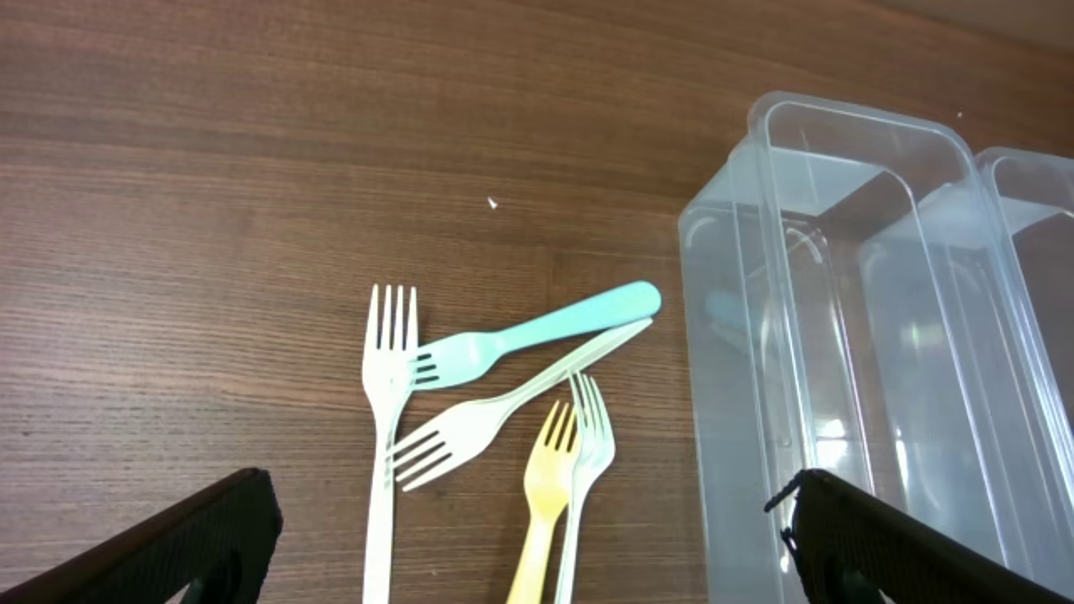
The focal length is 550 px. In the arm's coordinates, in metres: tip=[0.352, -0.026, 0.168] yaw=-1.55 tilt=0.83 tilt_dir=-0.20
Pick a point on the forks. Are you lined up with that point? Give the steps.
Forks: at (505, 403)
Spot straight below the gripper: (444, 498)
Offset right in the picture ≈ 0.029 m
Offset up in the picture ≈ 0.046 m
Picture right, in the arm's axes = (cos(yaw), sin(yaw)) = (cos(-1.55), sin(-1.55)) = (0.021, -1.000)
Picture up, in the arm's axes = (-sin(yaw), cos(yaw)) = (1.000, 0.021)
Move = offset right × picture right + offset up × picture up = 0.029 × (0.021, -1.000) + 0.046 × (1.000, 0.021) = (0.047, -0.028) m
Target = tip + move = (0.352, -0.026) + (0.047, -0.028) = (0.399, -0.054) m
Distance to move = √(0.047² + (-0.028)²) = 0.055 m
Lined up (within 0.02 m)? 0.055 ≥ 0.02, so no
